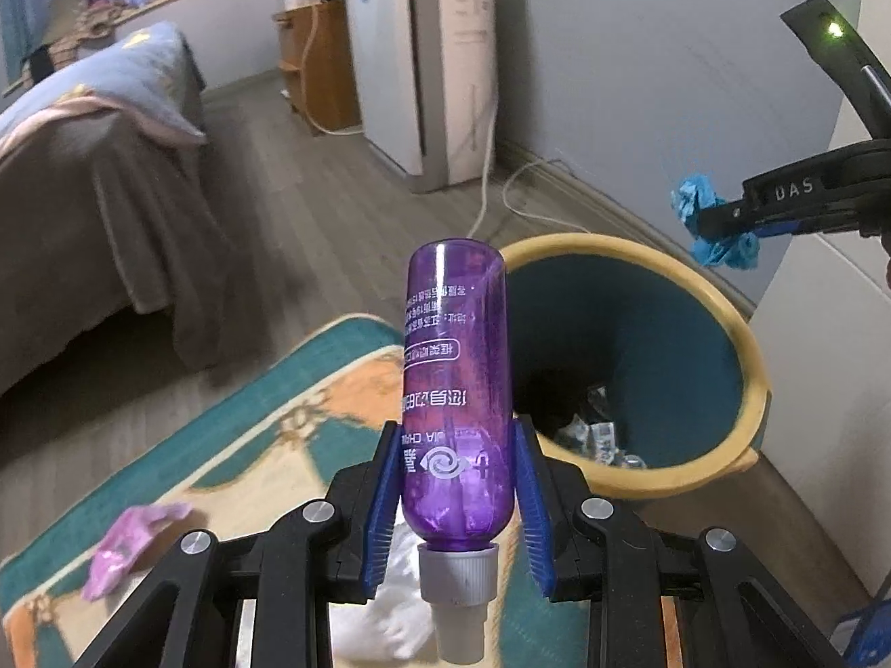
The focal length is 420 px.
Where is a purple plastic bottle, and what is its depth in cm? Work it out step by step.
Pixel: (454, 383)
Edges: (403, 451), (511, 451)
Span in the image = 511 - 403 = 108 px
Actual span: about 2.8 cm
Depth = focal length * actual span / span in the image = 420 * 2.8 / 108 = 10.9 cm
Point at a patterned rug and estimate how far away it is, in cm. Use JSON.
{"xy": [270, 451], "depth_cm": 26.7}
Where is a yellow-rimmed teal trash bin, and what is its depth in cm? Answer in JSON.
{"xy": [748, 355], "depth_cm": 28.2}
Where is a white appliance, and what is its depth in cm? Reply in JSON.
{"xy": [440, 77], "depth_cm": 78.6}
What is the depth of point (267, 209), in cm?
97.2
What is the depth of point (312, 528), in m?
0.07
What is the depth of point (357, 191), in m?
1.00
